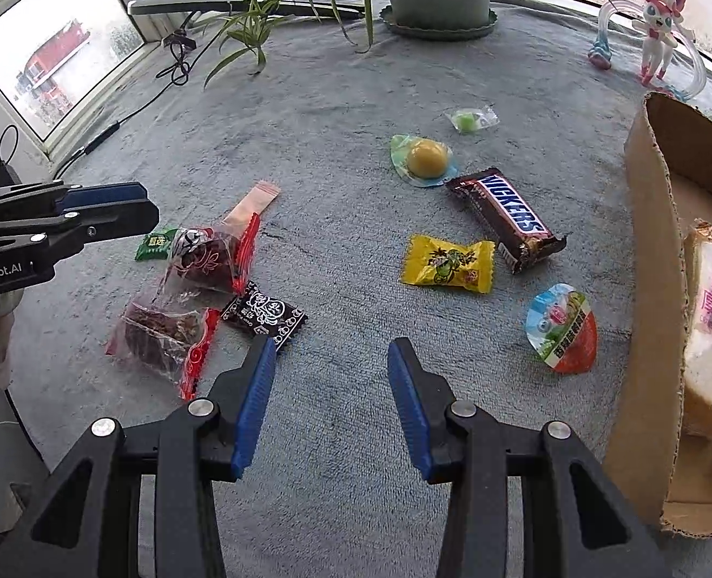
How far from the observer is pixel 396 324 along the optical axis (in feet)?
0.56

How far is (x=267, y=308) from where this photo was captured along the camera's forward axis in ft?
0.58

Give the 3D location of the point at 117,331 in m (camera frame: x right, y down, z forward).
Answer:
(-0.152, 0.031, 0.174)

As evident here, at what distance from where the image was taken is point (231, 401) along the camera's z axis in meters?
0.08

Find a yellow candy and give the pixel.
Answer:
(447, 265)

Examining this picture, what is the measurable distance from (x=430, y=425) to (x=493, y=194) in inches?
5.52

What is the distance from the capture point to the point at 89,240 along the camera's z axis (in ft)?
0.40

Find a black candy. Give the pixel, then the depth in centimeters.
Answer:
(267, 316), 17.4 centimeters

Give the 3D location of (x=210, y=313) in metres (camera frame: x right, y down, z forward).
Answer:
(-0.083, 0.015, 0.179)

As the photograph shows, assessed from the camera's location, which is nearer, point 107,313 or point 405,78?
point 107,313

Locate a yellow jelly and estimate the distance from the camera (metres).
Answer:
(427, 157), 0.196 metres

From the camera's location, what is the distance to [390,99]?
25.2 cm

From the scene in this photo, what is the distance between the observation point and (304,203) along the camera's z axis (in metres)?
0.22

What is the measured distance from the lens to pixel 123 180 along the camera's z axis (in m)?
0.28

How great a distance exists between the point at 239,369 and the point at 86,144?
1.670 ft

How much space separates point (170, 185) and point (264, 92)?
14.2 centimetres

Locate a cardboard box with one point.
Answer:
(651,265)

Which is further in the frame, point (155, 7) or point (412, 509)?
point (155, 7)

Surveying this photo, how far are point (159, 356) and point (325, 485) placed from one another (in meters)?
0.11

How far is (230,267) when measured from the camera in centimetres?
17.7

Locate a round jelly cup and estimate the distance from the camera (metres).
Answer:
(565, 332), 0.133 metres

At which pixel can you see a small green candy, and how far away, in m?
(472, 120), 0.213 m

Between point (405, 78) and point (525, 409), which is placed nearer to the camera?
point (525, 409)
